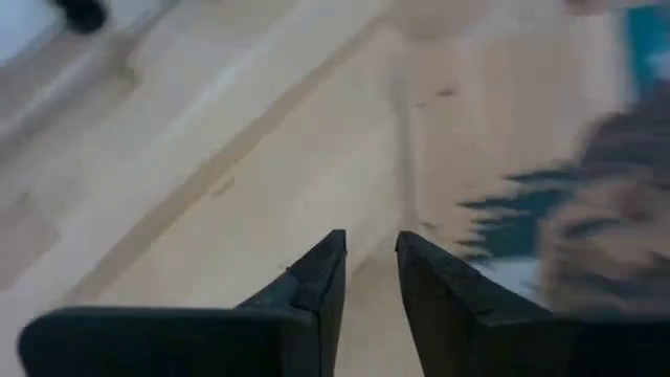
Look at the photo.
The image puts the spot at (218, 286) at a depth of nineteen centimetres.
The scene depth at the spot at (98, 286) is twenty centimetres.
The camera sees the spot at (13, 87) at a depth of twenty-four centimetres.
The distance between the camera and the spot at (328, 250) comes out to nine centimetres.
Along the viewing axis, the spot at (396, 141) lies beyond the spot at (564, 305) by four centimetres.
